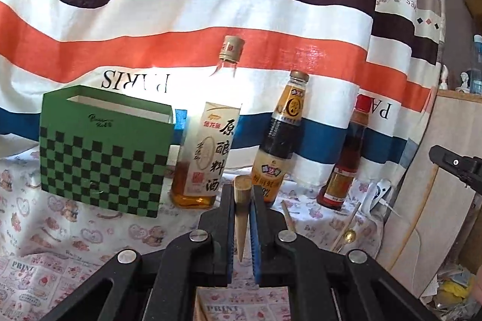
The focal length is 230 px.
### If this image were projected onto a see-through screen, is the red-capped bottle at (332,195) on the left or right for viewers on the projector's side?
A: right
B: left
A

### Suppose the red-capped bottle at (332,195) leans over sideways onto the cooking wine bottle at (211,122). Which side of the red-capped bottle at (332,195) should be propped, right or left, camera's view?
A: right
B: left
B

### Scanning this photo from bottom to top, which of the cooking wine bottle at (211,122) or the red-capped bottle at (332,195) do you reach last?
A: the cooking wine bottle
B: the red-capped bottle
A

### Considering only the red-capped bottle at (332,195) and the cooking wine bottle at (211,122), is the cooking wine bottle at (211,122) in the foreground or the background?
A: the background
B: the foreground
B

